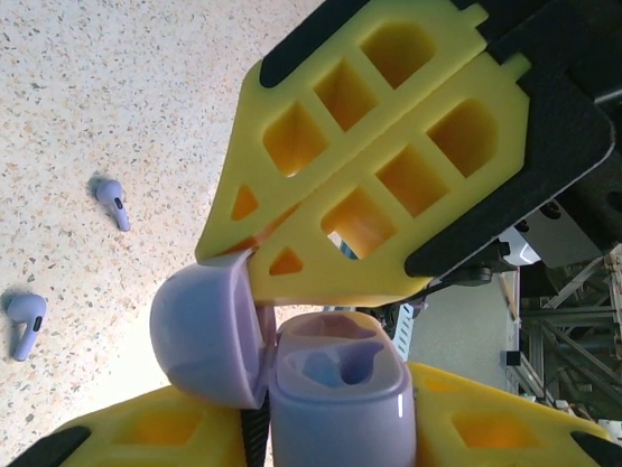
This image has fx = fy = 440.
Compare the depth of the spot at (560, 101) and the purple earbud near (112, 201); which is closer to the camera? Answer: The spot at (560, 101) is closest.
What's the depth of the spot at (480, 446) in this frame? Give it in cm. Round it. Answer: The spot at (480, 446) sits about 7 cm away.
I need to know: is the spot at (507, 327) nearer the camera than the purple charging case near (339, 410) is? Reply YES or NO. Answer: NO
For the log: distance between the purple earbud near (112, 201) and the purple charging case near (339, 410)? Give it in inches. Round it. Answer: Around 10 in.
